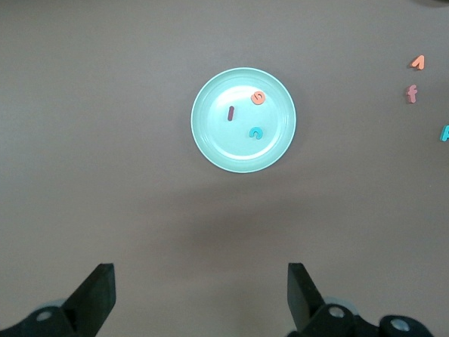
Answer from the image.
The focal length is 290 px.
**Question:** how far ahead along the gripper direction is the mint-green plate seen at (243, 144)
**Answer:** 41.7 cm in the pointing direction.

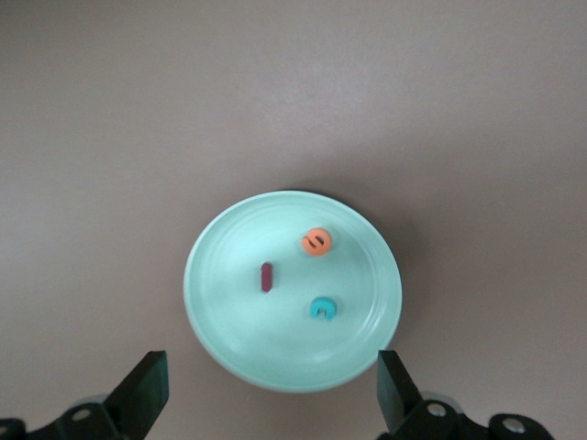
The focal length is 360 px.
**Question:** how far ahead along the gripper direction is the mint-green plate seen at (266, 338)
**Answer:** 18.0 cm in the pointing direction.

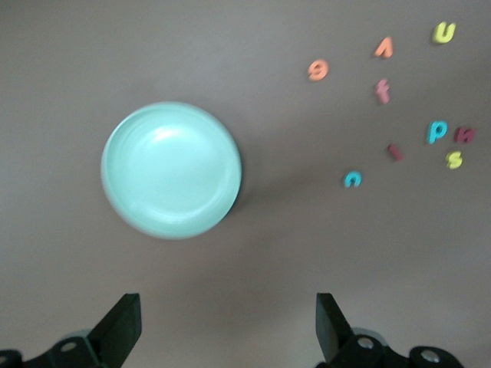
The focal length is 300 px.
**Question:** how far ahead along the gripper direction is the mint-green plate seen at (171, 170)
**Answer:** 28.8 cm in the pointing direction.

